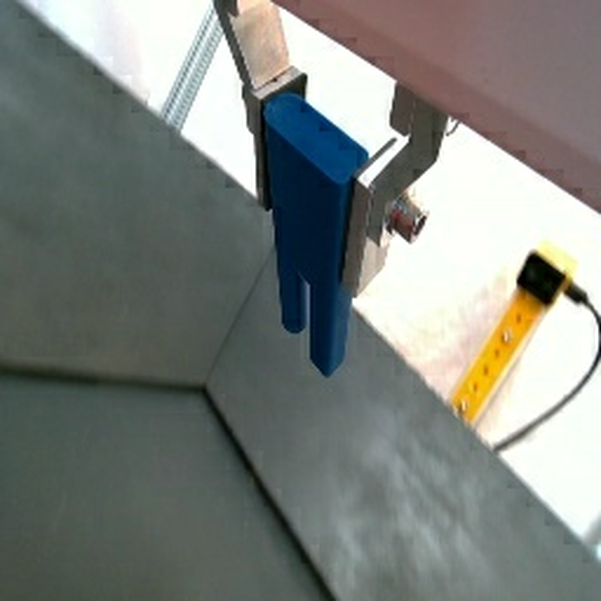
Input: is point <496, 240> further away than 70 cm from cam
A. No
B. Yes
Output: A
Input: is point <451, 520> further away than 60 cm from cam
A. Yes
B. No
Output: B
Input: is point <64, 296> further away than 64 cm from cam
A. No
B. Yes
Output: A
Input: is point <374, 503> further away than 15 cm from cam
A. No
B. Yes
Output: B
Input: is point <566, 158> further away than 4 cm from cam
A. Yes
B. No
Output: A
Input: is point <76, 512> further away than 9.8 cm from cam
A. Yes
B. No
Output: A
